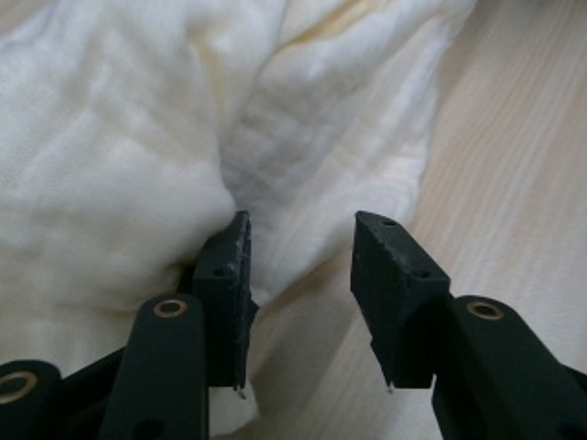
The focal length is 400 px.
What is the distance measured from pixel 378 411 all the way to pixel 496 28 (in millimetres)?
161

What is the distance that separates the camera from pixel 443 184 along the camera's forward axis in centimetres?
13.8

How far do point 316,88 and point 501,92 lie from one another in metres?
0.084

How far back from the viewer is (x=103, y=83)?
87 millimetres

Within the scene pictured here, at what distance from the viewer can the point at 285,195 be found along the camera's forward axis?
0.382 feet

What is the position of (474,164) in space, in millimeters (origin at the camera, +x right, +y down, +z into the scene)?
(63, -20, 143)

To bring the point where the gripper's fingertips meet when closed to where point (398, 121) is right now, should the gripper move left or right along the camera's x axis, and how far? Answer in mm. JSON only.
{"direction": "right", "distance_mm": 32}

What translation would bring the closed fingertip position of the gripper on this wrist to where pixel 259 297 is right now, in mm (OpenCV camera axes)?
(-12, 15, 2)

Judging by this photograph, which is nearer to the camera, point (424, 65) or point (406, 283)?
point (406, 283)

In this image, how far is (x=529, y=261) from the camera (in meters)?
0.129

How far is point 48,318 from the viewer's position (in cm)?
8.7

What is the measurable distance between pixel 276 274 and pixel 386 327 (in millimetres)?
41

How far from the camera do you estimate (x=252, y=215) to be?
0.111m

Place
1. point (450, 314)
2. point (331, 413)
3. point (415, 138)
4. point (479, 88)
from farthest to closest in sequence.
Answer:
point (479, 88) > point (415, 138) > point (331, 413) > point (450, 314)

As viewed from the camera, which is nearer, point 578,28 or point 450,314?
point 450,314

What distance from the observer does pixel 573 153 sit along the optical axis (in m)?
0.148

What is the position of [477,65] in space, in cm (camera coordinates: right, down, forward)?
(7.4, -6.2, 16.4)

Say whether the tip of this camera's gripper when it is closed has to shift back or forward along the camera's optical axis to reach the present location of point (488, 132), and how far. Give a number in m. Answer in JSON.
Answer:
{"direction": "forward", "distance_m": 0.035}

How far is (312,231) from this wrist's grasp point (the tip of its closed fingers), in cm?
0.8

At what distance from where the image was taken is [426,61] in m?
0.146

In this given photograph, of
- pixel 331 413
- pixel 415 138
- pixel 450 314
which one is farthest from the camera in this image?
pixel 415 138

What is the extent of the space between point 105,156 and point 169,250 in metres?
0.025

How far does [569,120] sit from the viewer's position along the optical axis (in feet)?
0.506

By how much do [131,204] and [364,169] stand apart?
7.0 centimetres

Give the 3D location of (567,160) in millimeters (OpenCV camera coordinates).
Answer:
(97, -21, 146)

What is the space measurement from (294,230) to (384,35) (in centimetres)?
7.2

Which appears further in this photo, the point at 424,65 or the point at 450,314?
the point at 424,65
